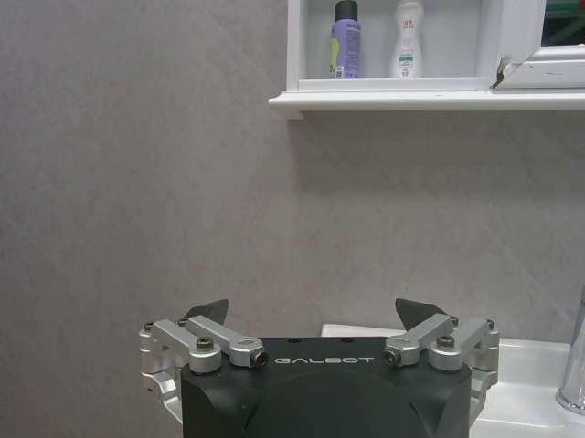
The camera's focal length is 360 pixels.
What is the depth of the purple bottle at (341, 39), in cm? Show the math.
Real size ≈ 4.1 cm
Edges: (331, 39), (359, 40)
Size in the image = √((359 − 331)² + (40 − 39)²) = 28 px
Distance = focal length × real size ÷ size in the image = 360 × 4.1 ÷ 28 = 52.7 cm
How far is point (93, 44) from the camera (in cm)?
66.9
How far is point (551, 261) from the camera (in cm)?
58.5
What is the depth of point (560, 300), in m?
0.592
